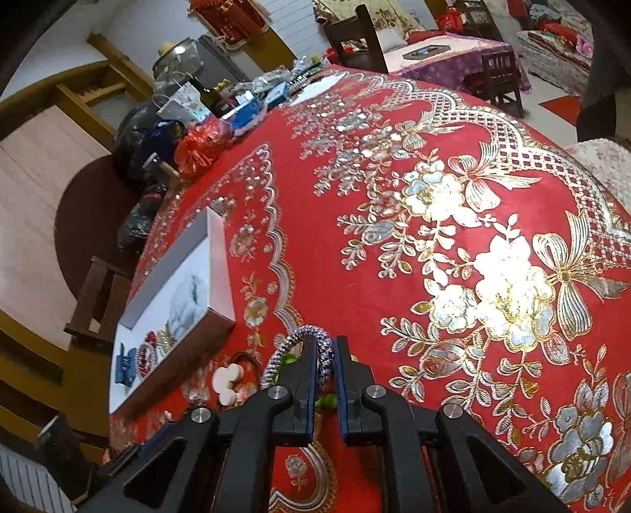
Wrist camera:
<question>What is the depth value of the spot at (430,200) (meters)?</question>
<answer>0.174 metres.</answer>
<question>I need to know which of the spot at (383,331) and the spot at (307,205) is farther from the camera.</question>
<answer>The spot at (307,205).</answer>
<question>Work out which of the spot at (424,290) and the spot at (156,414) is closer to the camera.</question>
<answer>The spot at (424,290).</answer>
<question>Nearer to camera: the spot at (391,376), or the spot at (495,411)?</question>
<answer>The spot at (495,411).</answer>
<question>How far would I have to move to get from the spot at (430,200) to the spot at (391,376) in a straight line (meters)?</question>
<answer>0.131 metres.</answer>
